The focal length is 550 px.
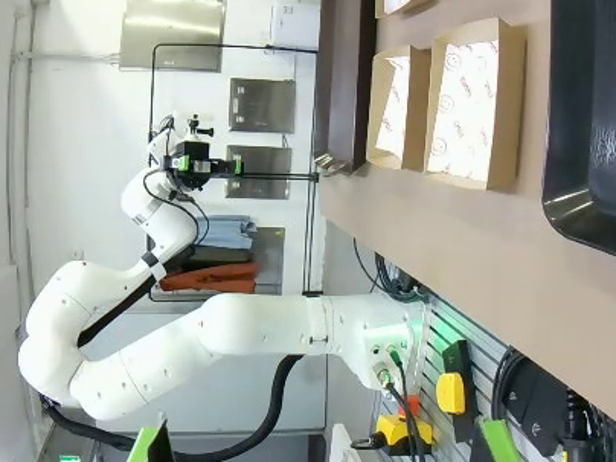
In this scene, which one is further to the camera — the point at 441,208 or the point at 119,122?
the point at 119,122

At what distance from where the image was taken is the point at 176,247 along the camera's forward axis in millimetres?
1078

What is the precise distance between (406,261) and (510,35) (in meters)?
0.329

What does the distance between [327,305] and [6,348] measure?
3560 mm

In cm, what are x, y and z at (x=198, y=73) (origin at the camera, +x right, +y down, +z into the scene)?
(-85.9, -125.1, 421.7)

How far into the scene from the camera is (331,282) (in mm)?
4462

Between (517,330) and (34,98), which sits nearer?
(517,330)

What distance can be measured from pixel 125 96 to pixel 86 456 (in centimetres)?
309.7

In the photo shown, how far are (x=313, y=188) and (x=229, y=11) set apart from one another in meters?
1.599

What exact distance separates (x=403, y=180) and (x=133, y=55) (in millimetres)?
3972

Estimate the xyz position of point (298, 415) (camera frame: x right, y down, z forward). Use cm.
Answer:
(-8.9, 159.2, 460.1)

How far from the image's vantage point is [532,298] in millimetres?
401

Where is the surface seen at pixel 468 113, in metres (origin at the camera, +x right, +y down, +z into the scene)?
(0.144, -0.107, 0.477)

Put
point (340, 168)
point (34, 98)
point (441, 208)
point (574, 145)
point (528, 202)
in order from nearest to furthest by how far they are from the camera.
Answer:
1. point (574, 145)
2. point (528, 202)
3. point (441, 208)
4. point (340, 168)
5. point (34, 98)

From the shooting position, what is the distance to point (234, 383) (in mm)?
4513

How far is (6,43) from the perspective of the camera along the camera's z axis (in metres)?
3.474

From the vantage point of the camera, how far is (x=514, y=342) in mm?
425

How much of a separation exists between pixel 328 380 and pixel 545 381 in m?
4.001

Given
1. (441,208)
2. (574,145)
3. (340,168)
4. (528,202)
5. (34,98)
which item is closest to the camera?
(574,145)

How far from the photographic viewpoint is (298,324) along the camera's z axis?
0.961 meters

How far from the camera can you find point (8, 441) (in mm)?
3483

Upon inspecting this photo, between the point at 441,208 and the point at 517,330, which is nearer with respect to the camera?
the point at 517,330

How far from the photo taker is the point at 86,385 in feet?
2.985
